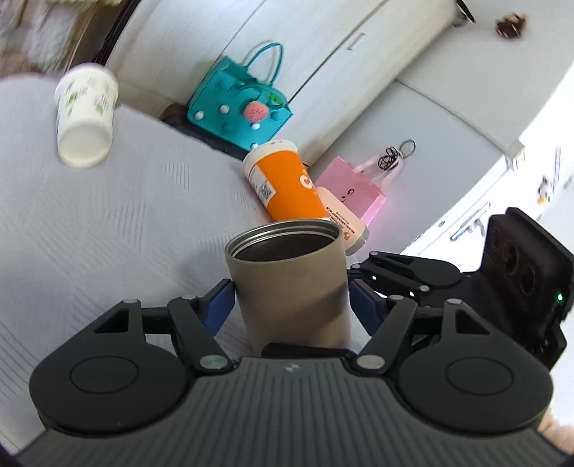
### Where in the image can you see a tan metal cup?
(291, 284)

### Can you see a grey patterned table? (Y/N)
Y

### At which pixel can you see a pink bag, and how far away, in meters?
(352, 194), 1.035 metres

